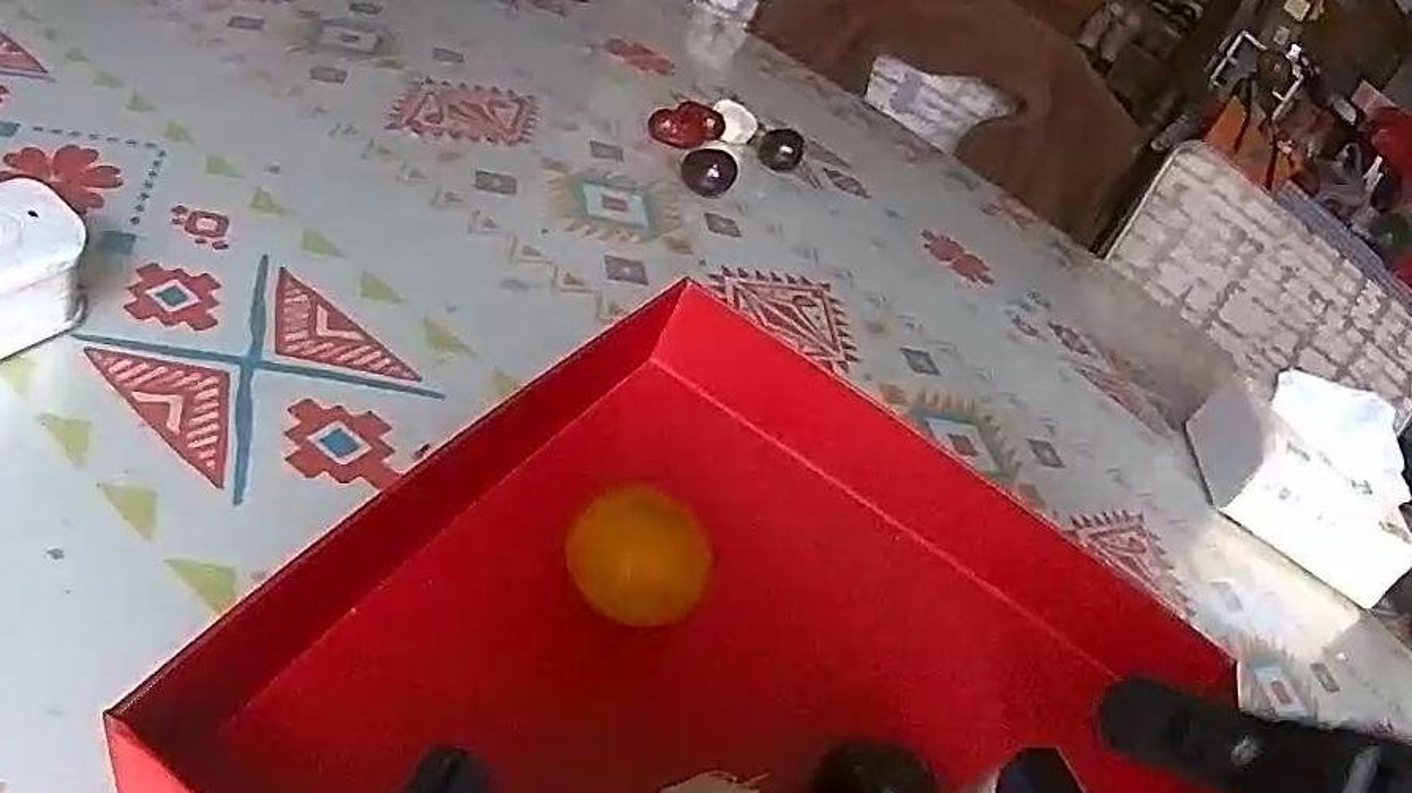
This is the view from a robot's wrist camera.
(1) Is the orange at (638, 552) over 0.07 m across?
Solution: No.
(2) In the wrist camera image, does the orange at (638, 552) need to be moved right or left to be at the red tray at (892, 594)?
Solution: Right.
